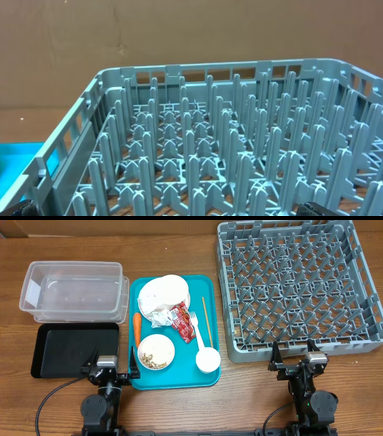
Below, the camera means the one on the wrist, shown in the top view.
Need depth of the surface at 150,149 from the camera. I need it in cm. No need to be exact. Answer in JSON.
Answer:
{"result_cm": 41}
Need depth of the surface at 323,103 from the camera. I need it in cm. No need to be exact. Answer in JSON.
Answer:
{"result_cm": 56}
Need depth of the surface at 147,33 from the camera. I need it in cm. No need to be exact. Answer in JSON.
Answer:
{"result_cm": 56}
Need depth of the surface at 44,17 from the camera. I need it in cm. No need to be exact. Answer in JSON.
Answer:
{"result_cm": 54}
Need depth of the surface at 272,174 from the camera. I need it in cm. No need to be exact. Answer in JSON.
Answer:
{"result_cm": 36}
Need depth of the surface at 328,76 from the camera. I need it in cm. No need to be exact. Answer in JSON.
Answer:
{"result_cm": 58}
